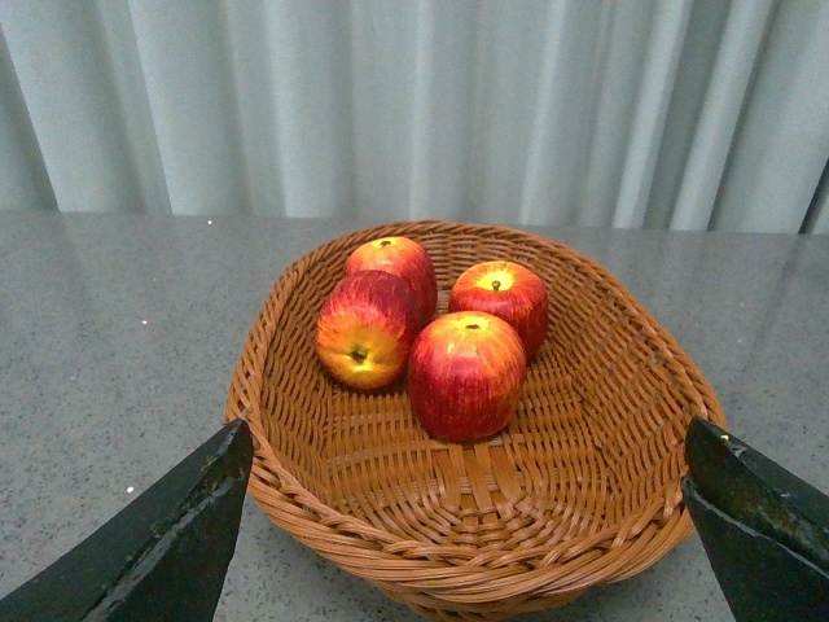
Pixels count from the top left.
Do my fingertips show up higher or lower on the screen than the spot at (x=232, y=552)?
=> higher
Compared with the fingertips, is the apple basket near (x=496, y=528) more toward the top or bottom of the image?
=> bottom
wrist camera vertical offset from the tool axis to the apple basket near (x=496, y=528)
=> 5.5 inches down
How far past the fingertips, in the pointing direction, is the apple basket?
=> about 3.4 inches
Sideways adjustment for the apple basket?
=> 1.2 inches right
